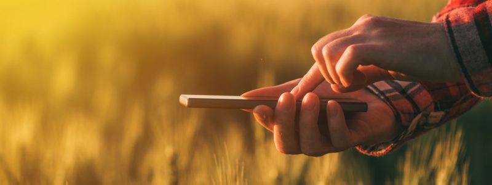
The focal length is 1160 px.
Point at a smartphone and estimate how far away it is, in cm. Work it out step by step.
Pixel: (257, 102)
Edges: (179, 100), (366, 105)
Size in pixels = √((366 − 179)² + (105 − 100)²) = 187 px
True size ≈ 14.2 cm
Depth = focal length × true size / size in pixels = 1160 × 14.2 / 187 = 88.1 cm
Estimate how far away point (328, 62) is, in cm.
81.3
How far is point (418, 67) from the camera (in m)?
0.813
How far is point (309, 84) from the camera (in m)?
0.923
